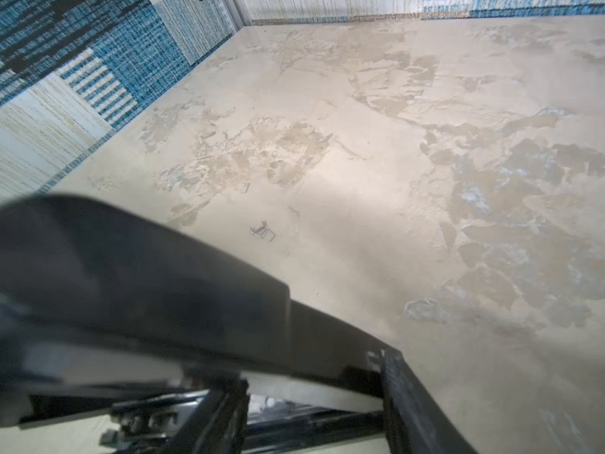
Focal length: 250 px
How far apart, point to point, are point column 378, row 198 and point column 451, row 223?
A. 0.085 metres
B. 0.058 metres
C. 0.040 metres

B. 0.058 metres

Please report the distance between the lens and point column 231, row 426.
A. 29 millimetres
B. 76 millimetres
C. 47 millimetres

B. 76 millimetres

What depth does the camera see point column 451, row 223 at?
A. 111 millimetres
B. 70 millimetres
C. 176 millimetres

C. 176 millimetres

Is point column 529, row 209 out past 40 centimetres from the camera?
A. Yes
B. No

B. No

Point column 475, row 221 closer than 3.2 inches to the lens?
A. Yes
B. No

B. No

